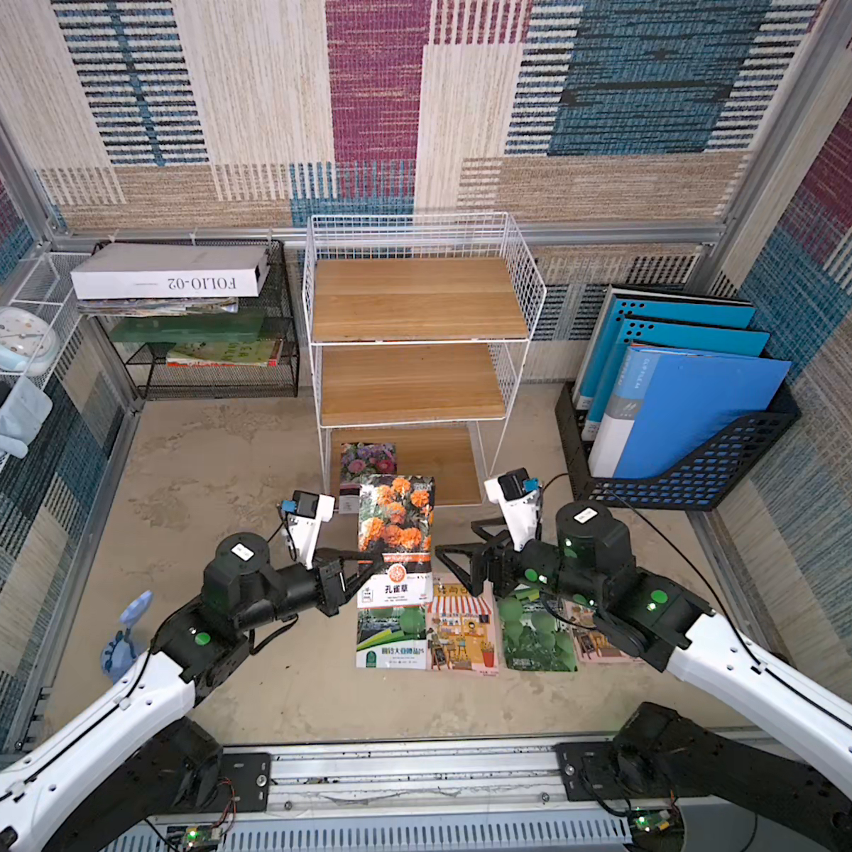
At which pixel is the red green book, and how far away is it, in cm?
(249, 353), 102.8 cm
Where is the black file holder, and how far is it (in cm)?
(702, 476), 94.0 cm
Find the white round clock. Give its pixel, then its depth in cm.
(17, 340), 76.5 cm
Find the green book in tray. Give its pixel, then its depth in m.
(244, 327), 1.033 m
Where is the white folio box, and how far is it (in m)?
(106, 270), 0.841 m
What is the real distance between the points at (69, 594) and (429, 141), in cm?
100.2
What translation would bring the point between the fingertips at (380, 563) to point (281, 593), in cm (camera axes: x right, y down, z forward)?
-11.8, 1.7, -8.1
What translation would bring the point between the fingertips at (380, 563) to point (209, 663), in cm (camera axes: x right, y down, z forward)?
-17.8, 6.6, -16.1
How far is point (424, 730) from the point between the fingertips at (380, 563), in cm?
28.5
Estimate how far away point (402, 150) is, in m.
0.859
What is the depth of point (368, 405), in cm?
86.9
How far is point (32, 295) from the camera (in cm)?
88.5
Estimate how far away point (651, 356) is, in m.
0.846
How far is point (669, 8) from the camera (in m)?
0.722
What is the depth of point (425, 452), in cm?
109.8
